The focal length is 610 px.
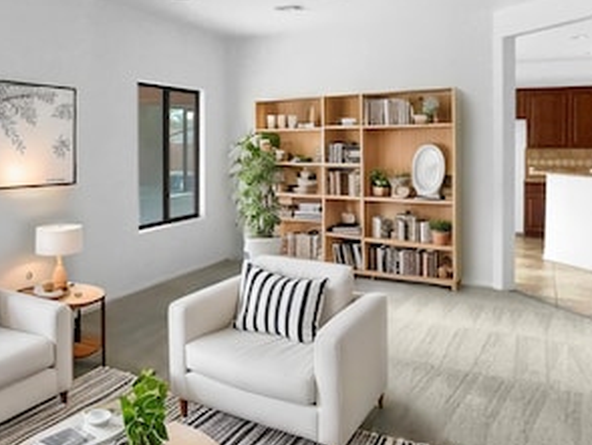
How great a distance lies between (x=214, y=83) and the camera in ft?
23.5

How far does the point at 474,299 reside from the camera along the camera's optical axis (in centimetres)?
594

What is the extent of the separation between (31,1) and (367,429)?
152 inches

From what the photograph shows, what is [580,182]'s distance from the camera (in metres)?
7.88

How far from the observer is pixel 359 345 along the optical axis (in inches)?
116

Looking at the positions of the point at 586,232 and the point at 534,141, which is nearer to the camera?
the point at 586,232

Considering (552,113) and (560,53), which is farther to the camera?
(552,113)

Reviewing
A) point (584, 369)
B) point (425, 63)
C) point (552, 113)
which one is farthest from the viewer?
point (552, 113)

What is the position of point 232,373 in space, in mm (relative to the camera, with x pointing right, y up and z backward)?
(-327, -756, -3015)

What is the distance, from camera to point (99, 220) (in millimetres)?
5269

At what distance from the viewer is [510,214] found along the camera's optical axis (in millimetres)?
6320

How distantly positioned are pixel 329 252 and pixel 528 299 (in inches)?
80.1

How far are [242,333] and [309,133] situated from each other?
4142mm

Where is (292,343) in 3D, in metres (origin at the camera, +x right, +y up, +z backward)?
(-0.03, -0.65, -3.27)

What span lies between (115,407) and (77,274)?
6.74 feet

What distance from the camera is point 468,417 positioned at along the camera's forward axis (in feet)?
11.2

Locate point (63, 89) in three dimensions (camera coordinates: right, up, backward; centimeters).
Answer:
(-188, 106, -476)

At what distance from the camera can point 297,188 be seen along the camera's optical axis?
23.6 feet

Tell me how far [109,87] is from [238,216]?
2642 mm

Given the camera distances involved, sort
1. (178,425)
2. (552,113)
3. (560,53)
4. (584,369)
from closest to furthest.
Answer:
(178,425)
(584,369)
(560,53)
(552,113)

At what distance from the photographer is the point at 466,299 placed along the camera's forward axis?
5934 mm

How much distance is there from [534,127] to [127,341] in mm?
8088

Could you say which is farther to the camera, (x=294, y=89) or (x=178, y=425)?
(x=294, y=89)
